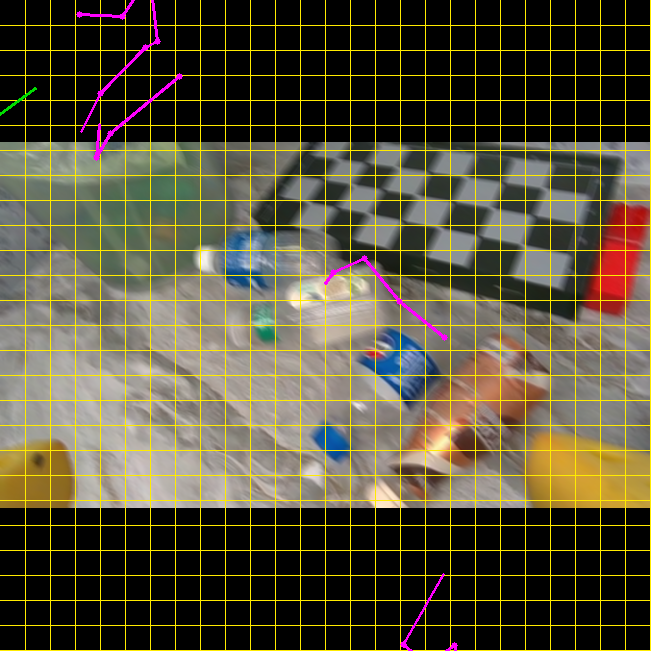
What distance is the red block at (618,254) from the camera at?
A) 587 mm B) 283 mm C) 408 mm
C
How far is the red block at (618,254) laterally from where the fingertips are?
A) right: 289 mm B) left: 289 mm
A
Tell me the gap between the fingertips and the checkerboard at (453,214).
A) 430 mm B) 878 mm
A
